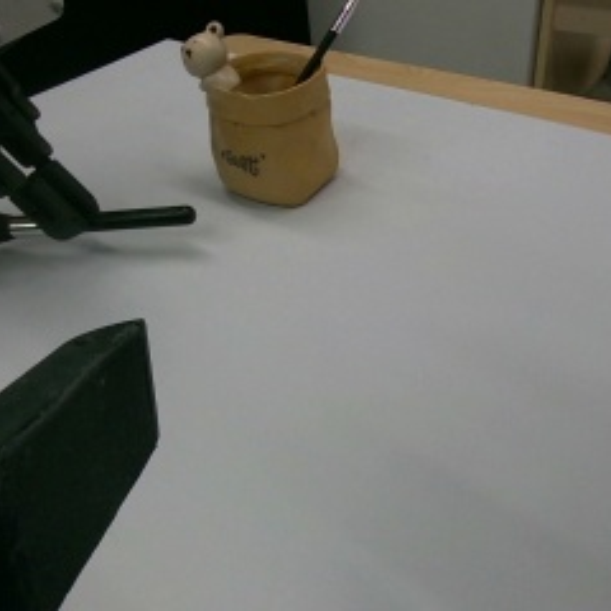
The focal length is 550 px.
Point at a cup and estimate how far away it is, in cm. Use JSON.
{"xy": [271, 118], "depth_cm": 32.0}
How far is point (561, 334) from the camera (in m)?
0.26
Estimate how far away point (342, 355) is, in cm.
26.7
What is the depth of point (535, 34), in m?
1.38
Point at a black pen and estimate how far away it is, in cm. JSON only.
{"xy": [304, 72], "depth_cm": 33.9}
